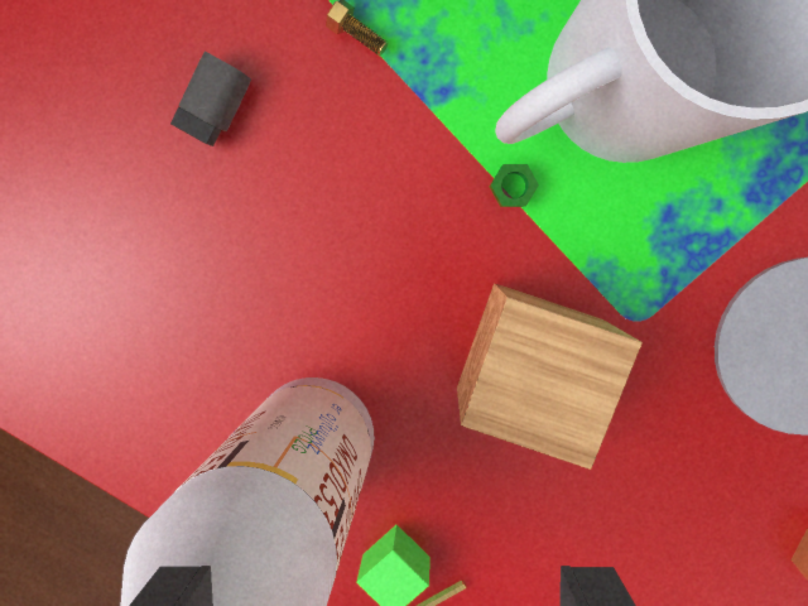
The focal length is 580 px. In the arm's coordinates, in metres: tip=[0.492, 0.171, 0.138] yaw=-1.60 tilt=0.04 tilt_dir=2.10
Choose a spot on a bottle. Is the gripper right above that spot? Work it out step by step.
Bottle: pixel (267, 503)
Spot straight below the gripper: (413, 391)
Error right in the image: about -0.037 m
Error up in the image: about 0.004 m
Image right, in the arm's axes = (cos(yaw), sin(yaw)) = (cos(-1.60), sin(-1.60)) = (-0.029, -1.000)
Image up, in the arm's axes = (-sin(yaw), cos(yaw)) = (1.000, -0.029)
Move = error right * image right + error up * image up = -0.037 * (-0.029, -1.000) + 0.004 * (1.000, -0.029) = (0.005, 0.037) m
Goal = tip + move = (0.492, 0.171) + (0.005, 0.037) = (0.497, 0.208) m
Distance to move = sqrt(0.005^2 + 0.037^2) = 0.037 m
Lined up (within 0.02 m)? 0.037 >= 0.02, so no
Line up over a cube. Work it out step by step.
Cube: pixel (544, 376)
Spot straight below the gripper: (413, 391)
Error right in the image: about 0.056 m
Error up in the image: about 0.023 m
Image right, in the arm's axes = (cos(yaw), sin(yaw)) = (cos(-1.60), sin(-1.60)) = (-0.029, -1.000)
Image up, in the arm's axes = (-sin(yaw), cos(yaw)) = (1.000, -0.029)
Move = error right * image right + error up * image up = 0.056 * (-0.029, -1.000) + 0.023 * (1.000, -0.029) = (0.021, -0.057) m
Goal = tip + move = (0.492, 0.171) + (0.021, -0.057) = (0.513, 0.114) m
Distance to move = sqrt(0.021^2 + (-0.057)^2) = 0.061 m
Lined up to begin with (within 0.02 m)? 0.061 >= 0.02, so no
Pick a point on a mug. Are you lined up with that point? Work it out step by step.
Mug: pixel (647, 94)
Spot straight below the gripper: (413, 391)
Error right in the image: about 0.077 m
Error up in the image: about 0.123 m
Image right, in the arm's axes = (cos(yaw), sin(yaw)) = (cos(-1.60), sin(-1.60)) = (-0.029, -1.000)
Image up, in the arm's axes = (-sin(yaw), cos(yaw)) = (1.000, -0.029)
Move = error right * image right + error up * image up = 0.077 * (-0.029, -1.000) + 0.123 * (1.000, -0.029) = (0.121, -0.081) m
Goal = tip + move = (0.492, 0.171) + (0.121, -0.081) = (0.613, 0.090) m
Distance to move = sqrt(0.121^2 + (-0.081)^2) = 0.146 m
Lined up (within 0.02 m)? 0.146 >= 0.02, so no
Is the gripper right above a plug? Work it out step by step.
Plug: pixel (211, 99)
Spot straight below the gripper: (413, 391)
Error right in the image: about -0.089 m
Error up in the image: about 0.143 m
Image right, in the arm's axes = (cos(yaw), sin(yaw)) = (cos(-1.60), sin(-1.60)) = (-0.029, -1.000)
Image up, in the arm's axes = (-sin(yaw), cos(yaw)) = (1.000, -0.029)
Move = error right * image right + error up * image up = -0.089 * (-0.029, -1.000) + 0.143 * (1.000, -0.029) = (0.146, 0.085) m
Goal = tip + move = (0.492, 0.171) + (0.146, 0.085) = (0.638, 0.256) m
Distance to move = sqrt(0.146^2 + 0.085^2) = 0.169 m
Lined up (within 0.02 m)? 0.169 >= 0.02, so no
